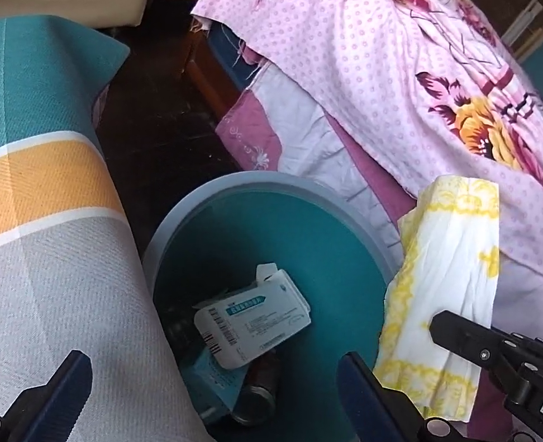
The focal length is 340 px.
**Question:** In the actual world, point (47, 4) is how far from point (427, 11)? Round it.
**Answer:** 31 in

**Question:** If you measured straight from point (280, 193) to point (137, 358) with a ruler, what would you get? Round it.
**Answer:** 8 in

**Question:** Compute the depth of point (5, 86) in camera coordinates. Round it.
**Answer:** 6 in

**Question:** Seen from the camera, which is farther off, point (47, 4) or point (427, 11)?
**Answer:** point (47, 4)

